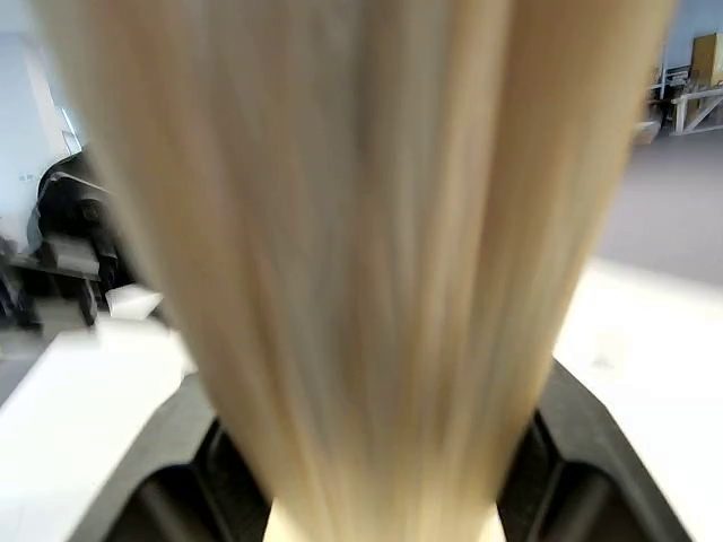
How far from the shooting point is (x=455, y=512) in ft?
0.21

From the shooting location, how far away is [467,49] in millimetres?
37

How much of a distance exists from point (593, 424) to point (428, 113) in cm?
5.6

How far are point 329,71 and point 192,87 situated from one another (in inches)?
0.61

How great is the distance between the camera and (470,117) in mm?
39

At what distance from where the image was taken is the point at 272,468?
0.203 feet

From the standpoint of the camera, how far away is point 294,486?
64 mm

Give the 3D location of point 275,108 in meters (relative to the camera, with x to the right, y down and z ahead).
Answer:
(-0.012, -0.021, 0.039)

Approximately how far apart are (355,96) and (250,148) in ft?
0.04

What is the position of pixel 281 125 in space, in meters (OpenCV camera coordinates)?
(-0.011, -0.019, 0.040)

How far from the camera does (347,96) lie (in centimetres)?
3.9

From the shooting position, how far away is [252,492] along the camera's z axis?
63 millimetres

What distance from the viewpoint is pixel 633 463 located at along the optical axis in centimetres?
5.3

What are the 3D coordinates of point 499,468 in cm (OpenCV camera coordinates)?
(2.2, 3.3, 6.2)

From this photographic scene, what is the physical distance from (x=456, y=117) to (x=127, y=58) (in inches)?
1.47

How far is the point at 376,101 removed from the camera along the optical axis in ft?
0.13
